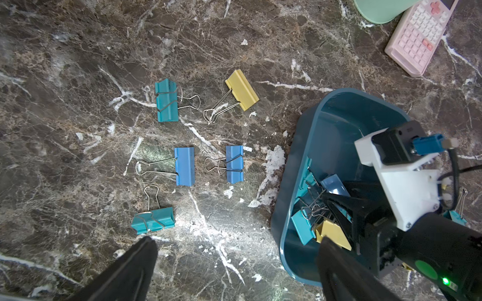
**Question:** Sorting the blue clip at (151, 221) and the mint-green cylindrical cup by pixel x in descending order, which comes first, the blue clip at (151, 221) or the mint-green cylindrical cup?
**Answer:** The mint-green cylindrical cup

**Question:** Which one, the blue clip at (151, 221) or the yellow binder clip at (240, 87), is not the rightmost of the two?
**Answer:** The blue clip

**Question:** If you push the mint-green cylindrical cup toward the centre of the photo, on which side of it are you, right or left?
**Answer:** Right

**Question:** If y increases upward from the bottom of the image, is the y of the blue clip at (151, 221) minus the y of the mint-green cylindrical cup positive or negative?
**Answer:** Negative

